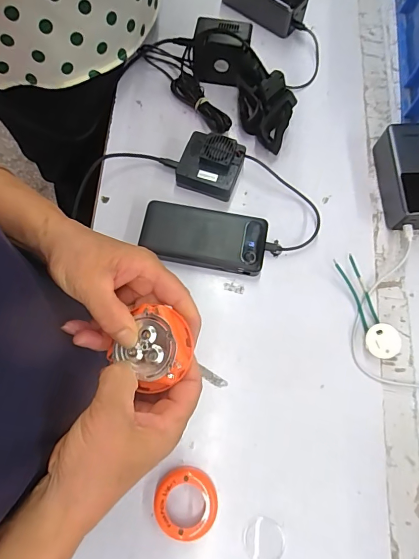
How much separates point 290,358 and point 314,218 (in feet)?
0.604

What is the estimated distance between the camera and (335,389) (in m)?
0.463

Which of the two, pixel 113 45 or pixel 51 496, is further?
pixel 113 45

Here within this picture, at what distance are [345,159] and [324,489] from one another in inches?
16.64

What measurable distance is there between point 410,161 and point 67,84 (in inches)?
17.67

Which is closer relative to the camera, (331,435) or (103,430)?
(103,430)

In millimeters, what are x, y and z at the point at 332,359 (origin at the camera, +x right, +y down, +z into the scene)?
(145, 94, 473)

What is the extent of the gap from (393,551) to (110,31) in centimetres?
67.6

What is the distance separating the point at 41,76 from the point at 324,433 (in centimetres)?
54.9

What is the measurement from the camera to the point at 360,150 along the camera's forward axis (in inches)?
22.17

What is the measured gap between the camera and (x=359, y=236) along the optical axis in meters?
0.520

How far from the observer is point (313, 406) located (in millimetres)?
457

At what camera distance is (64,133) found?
1.747 feet

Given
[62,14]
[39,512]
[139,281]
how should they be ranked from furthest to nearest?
1. [62,14]
2. [139,281]
3. [39,512]

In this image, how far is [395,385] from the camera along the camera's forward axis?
46.7 centimetres

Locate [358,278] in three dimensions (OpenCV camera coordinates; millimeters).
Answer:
(180, -3, 482)

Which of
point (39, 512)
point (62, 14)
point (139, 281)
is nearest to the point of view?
point (39, 512)

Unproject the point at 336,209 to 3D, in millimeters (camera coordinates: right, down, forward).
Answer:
(170, -96, 533)

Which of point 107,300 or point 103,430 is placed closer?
point 103,430

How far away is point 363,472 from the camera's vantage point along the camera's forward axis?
44.2 cm

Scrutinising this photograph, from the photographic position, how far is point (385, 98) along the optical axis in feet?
1.939

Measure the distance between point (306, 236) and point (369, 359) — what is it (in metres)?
0.169

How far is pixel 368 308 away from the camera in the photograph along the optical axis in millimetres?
487
